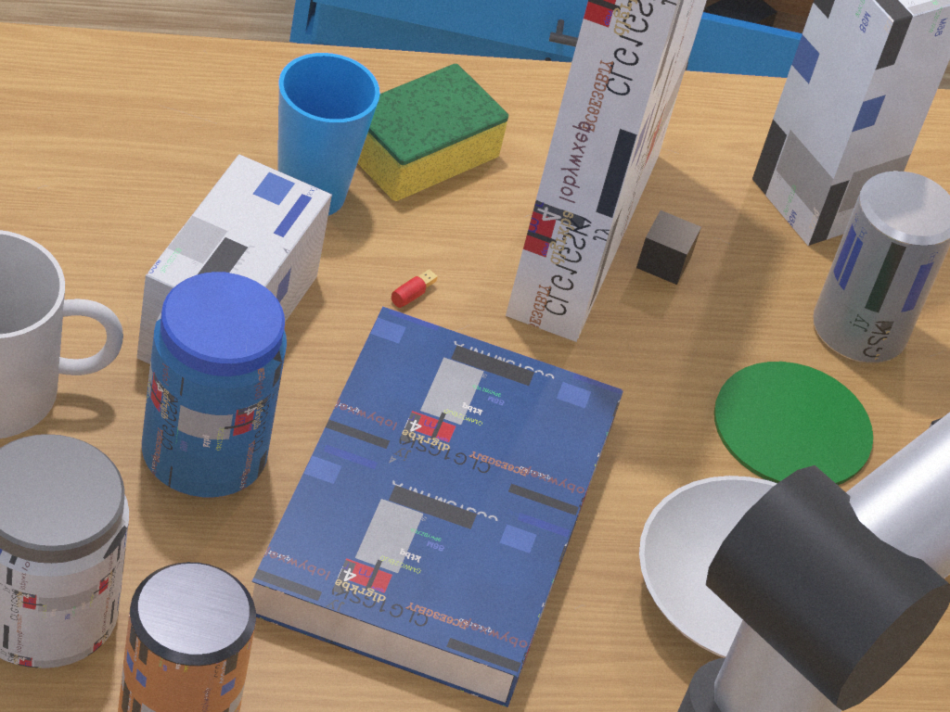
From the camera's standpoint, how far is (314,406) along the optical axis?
1611 mm

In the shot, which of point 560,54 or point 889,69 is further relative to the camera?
point 560,54

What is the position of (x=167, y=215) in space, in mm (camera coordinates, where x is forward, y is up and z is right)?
(1699, 93, -203)

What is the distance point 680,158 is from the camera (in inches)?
71.63

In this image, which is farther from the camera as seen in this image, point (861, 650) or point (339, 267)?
point (339, 267)

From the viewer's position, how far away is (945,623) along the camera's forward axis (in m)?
1.581

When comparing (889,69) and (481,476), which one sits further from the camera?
(889,69)

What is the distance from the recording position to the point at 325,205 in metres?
1.623

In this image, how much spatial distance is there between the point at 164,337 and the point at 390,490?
0.168 metres

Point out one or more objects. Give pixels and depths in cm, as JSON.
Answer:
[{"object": "plug", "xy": [413, 288], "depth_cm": 167.5}, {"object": "mug", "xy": [41, 342], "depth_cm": 150.9}]

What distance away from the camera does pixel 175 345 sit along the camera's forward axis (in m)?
1.461

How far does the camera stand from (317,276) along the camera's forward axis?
1.685 meters

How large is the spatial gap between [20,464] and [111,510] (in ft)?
0.188

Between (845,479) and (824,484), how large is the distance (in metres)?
0.549

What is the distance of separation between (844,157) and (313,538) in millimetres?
470

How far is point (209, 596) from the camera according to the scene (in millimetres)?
1352

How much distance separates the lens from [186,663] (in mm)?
1326

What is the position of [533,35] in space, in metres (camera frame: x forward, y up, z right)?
(3.026, 0.376, 0.069)
